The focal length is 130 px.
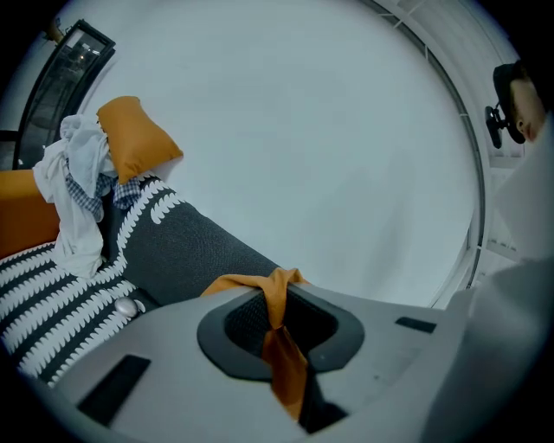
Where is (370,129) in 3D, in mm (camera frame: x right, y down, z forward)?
(340, -325, 351)

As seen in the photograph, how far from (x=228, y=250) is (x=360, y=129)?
0.576 meters

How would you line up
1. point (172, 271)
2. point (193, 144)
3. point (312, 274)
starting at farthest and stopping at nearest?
point (312, 274) > point (193, 144) > point (172, 271)

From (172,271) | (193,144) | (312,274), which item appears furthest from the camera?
(312,274)

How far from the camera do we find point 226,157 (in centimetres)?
33.9

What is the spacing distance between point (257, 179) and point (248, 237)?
0.565ft

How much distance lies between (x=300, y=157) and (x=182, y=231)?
1.254 ft

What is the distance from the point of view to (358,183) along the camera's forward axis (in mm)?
387

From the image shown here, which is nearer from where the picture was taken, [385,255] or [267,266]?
[267,266]

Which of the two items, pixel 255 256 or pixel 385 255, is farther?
pixel 385 255

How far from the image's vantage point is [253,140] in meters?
0.337

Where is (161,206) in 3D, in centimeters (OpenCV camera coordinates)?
(-29.5, -3.4, 27.4)

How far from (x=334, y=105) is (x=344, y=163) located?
0.209 m

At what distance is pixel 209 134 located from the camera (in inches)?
12.60

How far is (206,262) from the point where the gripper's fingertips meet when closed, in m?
0.271

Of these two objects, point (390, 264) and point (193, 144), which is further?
point (390, 264)

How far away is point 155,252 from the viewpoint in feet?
0.865

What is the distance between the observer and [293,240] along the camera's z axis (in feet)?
1.309

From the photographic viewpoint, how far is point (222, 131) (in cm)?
32.2

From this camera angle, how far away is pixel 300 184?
14.66 inches

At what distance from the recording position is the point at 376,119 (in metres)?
0.343

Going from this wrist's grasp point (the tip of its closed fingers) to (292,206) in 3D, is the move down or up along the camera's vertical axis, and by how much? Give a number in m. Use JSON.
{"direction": "up", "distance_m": 0.092}

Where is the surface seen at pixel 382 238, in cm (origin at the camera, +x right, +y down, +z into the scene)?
(42.9, 7.7, 43.5)

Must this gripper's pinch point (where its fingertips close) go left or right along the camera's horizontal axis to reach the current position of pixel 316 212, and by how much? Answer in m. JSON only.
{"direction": "right", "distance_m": 0.119}

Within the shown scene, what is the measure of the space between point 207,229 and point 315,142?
400mm

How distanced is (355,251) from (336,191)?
236 mm

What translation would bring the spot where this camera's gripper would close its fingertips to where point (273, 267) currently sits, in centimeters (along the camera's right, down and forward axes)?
(-1.2, 9.2, 26.5)
